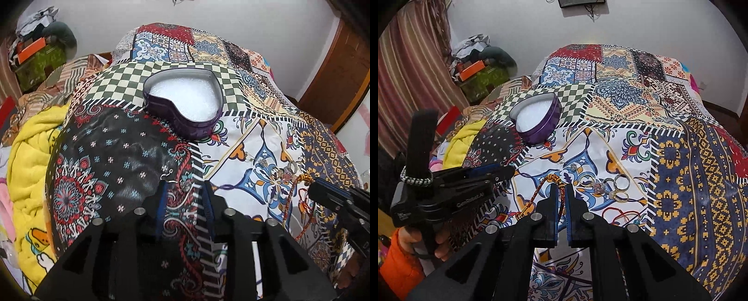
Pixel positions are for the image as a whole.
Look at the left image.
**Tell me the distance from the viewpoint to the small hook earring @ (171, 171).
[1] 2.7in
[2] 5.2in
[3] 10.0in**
2

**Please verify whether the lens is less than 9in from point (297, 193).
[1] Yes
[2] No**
1

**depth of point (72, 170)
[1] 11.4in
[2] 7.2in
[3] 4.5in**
3

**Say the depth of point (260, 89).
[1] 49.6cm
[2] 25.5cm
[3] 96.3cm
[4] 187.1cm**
2

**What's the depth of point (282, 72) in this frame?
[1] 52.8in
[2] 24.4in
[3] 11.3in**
1

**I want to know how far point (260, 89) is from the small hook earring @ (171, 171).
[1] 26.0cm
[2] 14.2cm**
1

